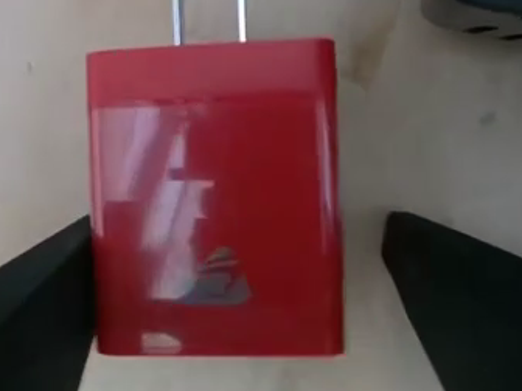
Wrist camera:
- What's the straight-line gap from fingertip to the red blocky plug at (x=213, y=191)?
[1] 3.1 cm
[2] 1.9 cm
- [1] 3.1 cm
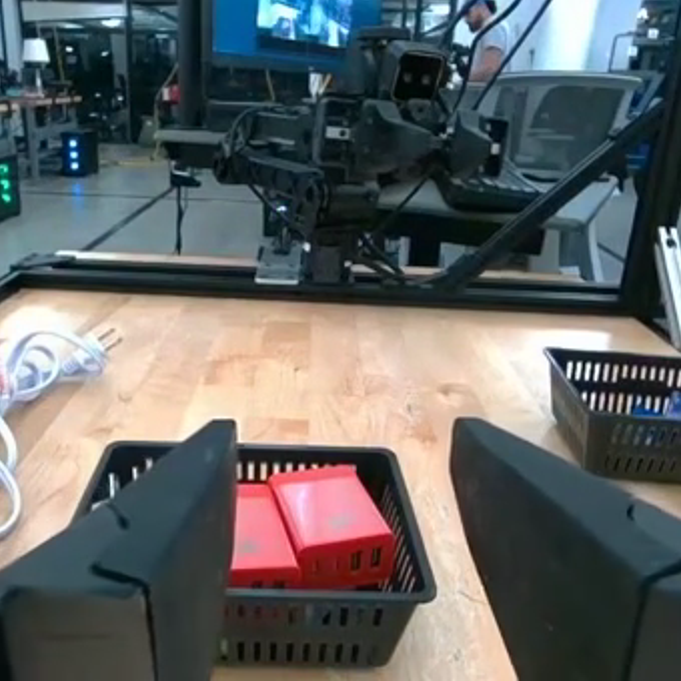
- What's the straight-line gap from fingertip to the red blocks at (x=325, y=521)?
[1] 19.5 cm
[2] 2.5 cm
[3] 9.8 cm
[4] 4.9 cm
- [1] 19.5 cm
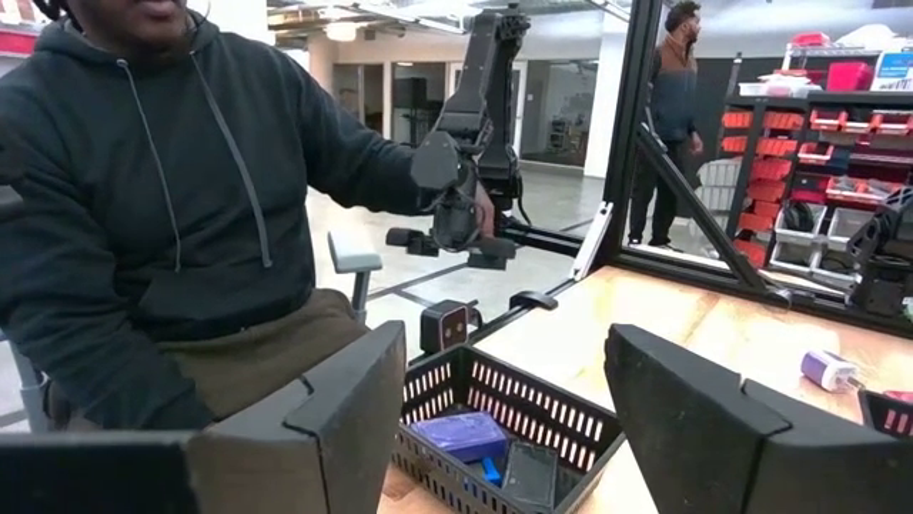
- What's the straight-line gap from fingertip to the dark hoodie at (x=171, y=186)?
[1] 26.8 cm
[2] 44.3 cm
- [2] 44.3 cm
